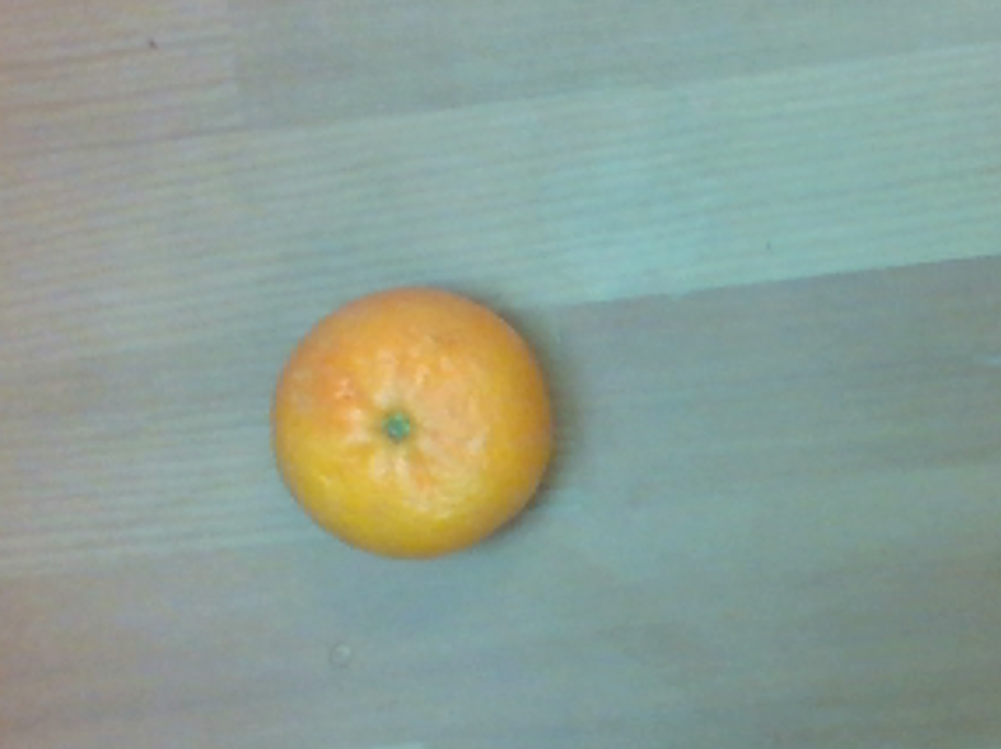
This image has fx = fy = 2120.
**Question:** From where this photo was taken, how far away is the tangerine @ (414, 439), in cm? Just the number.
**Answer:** 40.5

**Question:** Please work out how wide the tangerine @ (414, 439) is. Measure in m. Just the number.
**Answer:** 0.053

